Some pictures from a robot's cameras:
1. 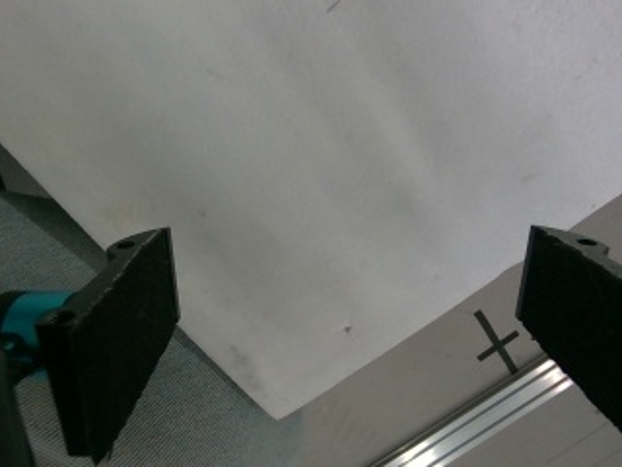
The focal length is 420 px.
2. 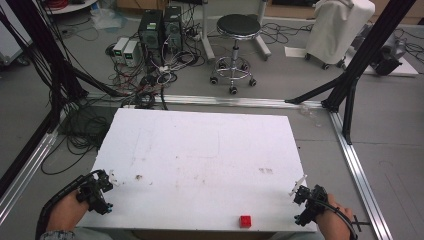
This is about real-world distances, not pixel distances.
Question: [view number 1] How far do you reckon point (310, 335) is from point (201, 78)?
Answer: Around 9.2 centimetres.

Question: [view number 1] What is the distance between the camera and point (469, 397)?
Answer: 55.9 centimetres from the camera.

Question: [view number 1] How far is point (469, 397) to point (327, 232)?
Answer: Roughly 51.2 centimetres in a straight line.

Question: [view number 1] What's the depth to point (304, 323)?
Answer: I'd say 15.0 centimetres.

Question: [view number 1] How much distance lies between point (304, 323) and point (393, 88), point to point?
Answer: It comes to 8.4 centimetres.

